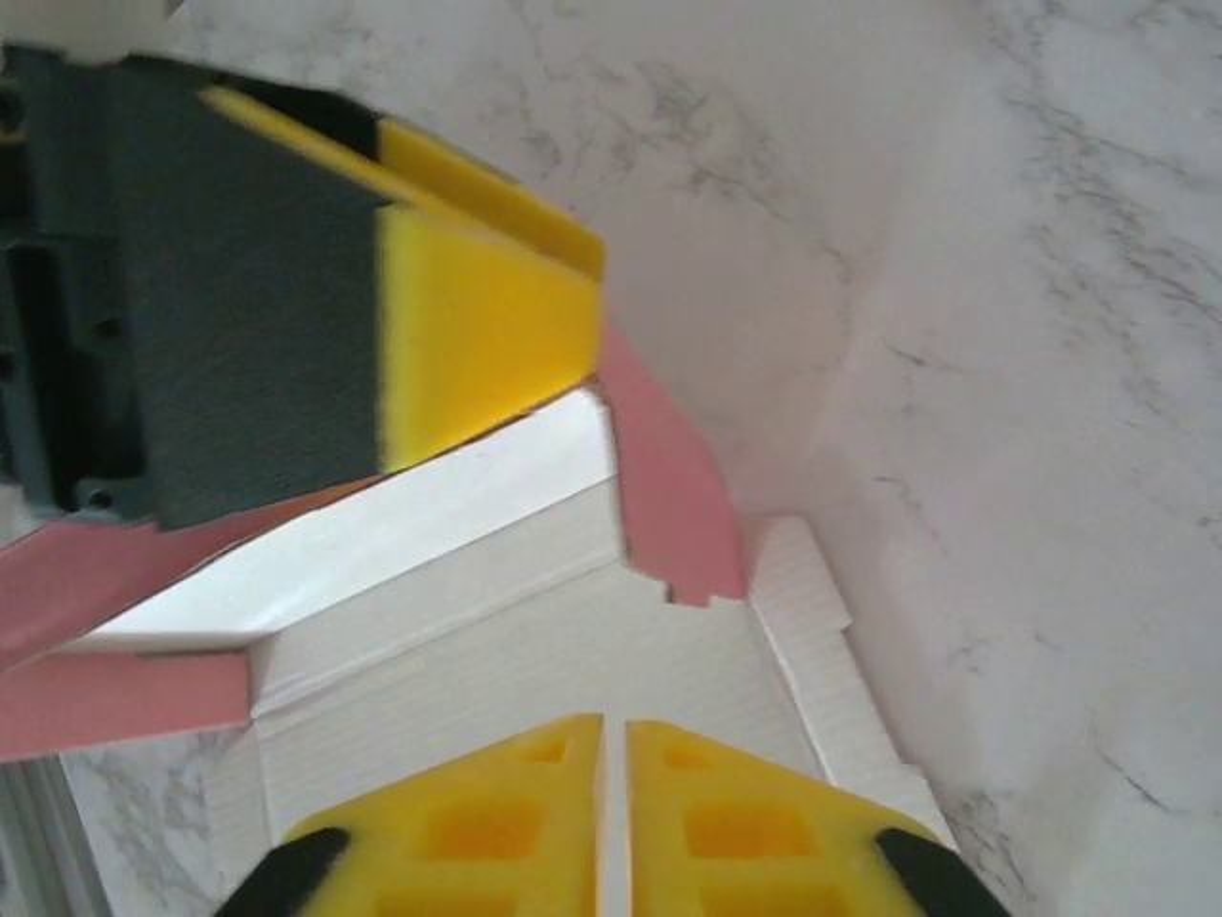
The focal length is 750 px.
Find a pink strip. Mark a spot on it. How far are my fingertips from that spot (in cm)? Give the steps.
Where the fingertips would meet: pixel (615, 755), depth ≈ 9.3 cm
Pink strip: pixel (62, 702), depth ≈ 21.6 cm
Ahead = object depth - fingertip depth = 21.6 - 9.3 = 12.3 cm
Right of the fingertips ≈ -16.0 cm
Down from the fingertips ≈ 3.3 cm
Straight-line distance = sqrt(ahead^2 + right^2 + down^2) = sqrt(12.3^2 + (-16.0)^2 + 3.3^2) = 20.4 cm
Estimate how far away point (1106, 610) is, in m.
0.198
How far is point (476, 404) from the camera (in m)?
0.105
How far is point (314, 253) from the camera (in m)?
0.091
